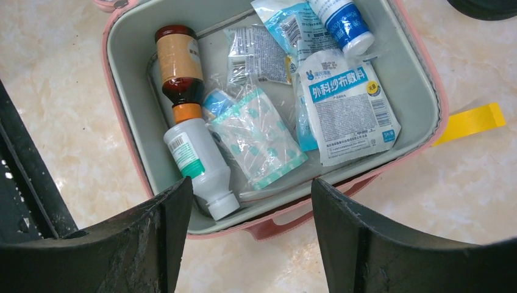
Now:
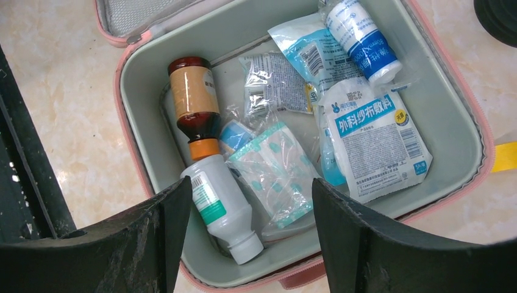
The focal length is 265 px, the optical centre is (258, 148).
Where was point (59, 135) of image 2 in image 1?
[49, 131]
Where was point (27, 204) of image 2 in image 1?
[22, 199]
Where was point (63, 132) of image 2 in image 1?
[52, 128]
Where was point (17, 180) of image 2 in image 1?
[10, 177]
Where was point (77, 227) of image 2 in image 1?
[74, 219]
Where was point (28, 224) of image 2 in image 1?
[25, 218]
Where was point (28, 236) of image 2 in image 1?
[26, 230]
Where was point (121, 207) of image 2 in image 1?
[115, 195]
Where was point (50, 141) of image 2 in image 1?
[40, 137]
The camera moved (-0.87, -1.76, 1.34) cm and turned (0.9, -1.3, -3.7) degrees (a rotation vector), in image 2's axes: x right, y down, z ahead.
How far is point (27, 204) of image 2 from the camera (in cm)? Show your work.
Match in image 1: (22, 199)
Lens distortion: small
With the camera's turn undone = (22, 199) rotated by (-0.9, 1.3, 3.7) degrees = (29, 187)
Disparity in y = 187 - 204 = -17 px
Pixels from centre = 187 - 148 = 39 px
Depth = (focal length * move down - pixels from centre * move ahead) / disparity = (265 * (-1.76) - 39 * 1.34) / (-17) = (-466.4 - 52.26) / (-17) = -518.66 / (-17) = 30.5 cm
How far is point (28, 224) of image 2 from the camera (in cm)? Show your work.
Match in image 1: (25, 218)
Lens distortion: small
With the camera's turn undone = (25, 218) rotated by (-0.9, 1.3, 3.7) degrees = (31, 206)
Disparity in y = 206 - 224 = -18 px
Pixels from centre = 206 - 148 = 58 px
Depth = (focal length * move down - pixels from centre * move ahead) / disparity = (265 * (-1.76) - 58 * 1.34) / (-18) = (-466.4 - 77.72) / (-18) = -544.12 / (-18) = 30.2 cm
